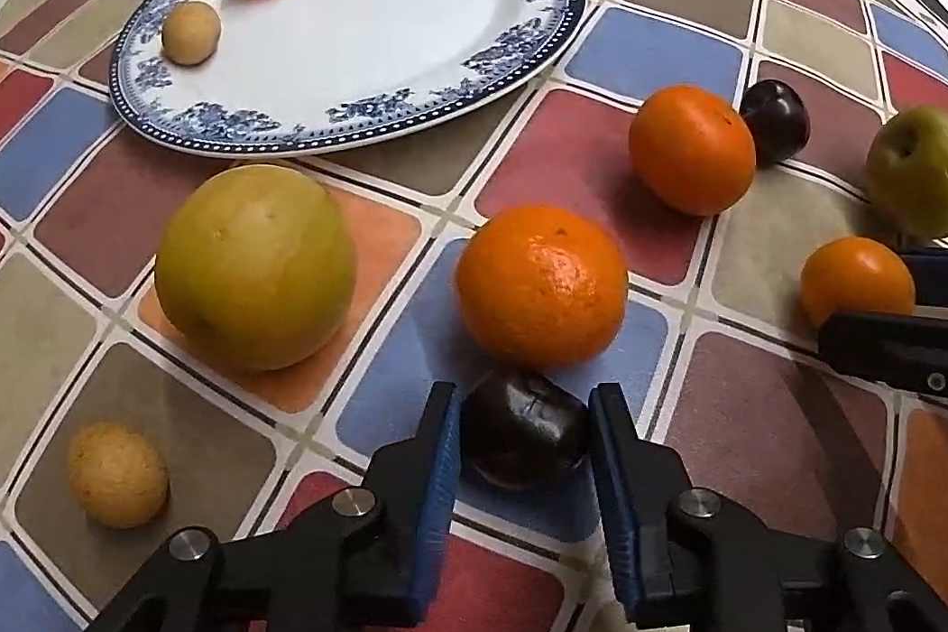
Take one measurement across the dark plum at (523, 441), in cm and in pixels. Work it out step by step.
Physical size ~ 2.5 cm
Opposite edges: (522, 488), (526, 371)
Size in pixels = sqrt((526 - 522)**2 + (488 - 371)**2) = 117 px
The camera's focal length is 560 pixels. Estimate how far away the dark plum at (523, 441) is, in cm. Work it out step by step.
Depth = focal length * physical size / size in pixels = 560 * 2.5 / 117 = 12.0 cm
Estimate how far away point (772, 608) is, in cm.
5.5
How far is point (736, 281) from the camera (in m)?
0.16
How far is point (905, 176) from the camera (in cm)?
15.5
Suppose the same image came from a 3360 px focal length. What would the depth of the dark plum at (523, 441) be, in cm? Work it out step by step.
Depth = focal length * physical size / size in pixels = 3360 * 2.5 / 117 = 71.8 cm
